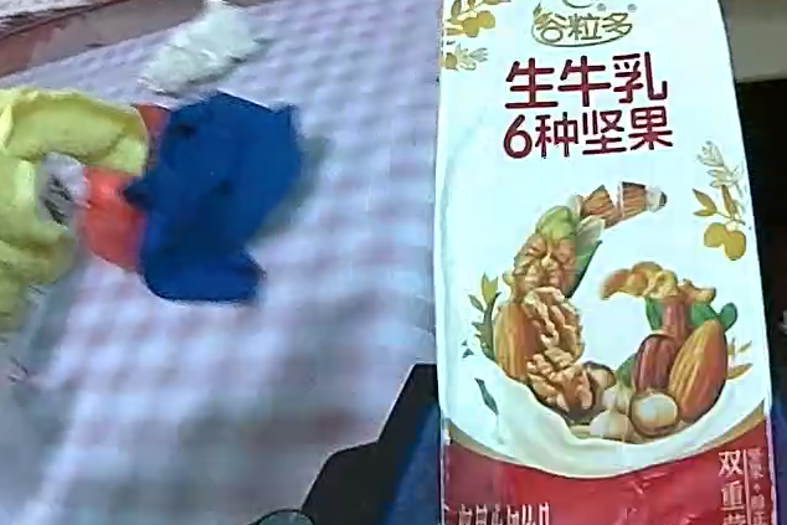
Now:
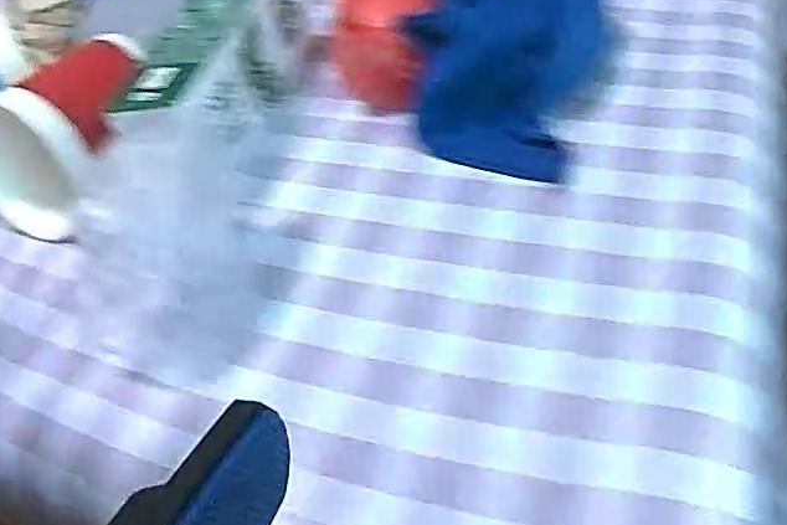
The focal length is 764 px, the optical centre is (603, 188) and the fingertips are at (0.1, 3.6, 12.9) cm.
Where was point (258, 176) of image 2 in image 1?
[45, 347]
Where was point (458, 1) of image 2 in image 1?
[164, 162]
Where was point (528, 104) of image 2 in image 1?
[229, 237]
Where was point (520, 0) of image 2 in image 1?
[212, 148]
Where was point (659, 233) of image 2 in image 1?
[331, 329]
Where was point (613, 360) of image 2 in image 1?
[288, 448]
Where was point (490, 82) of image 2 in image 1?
[194, 227]
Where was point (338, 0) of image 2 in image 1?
[86, 182]
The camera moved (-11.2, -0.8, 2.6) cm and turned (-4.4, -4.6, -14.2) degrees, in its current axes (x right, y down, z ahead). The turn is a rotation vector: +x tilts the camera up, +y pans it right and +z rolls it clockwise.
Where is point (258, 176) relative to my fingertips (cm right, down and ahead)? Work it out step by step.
In image 1: (45, 347)
Lens distortion: too large to triangulate
Estimated depth ≈ 29.2 cm
Right of the camera ≈ -14.2 cm
Down from the camera ≈ -0.5 cm
Offset = (right, down, depth) - fingertips = (-14.2, -0.5, 29.2) - (0.1, 3.6, 12.9) = (-14.3, -4.1, 16.3) cm
Between the fingers? no
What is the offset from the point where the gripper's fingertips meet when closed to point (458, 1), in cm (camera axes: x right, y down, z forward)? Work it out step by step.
In image 1: (164, 162)
Lens distortion: too large to triangulate
Estimated depth ≈ 31.4 cm
Right of the camera ≈ -6.2 cm
Down from the camera ≈ -8.0 cm
Offset = (right, down, depth) - fingertips = (-6.2, -8.0, 31.4) - (0.1, 3.6, 12.9) = (-6.3, -11.6, 18.5) cm
Between the fingers? no
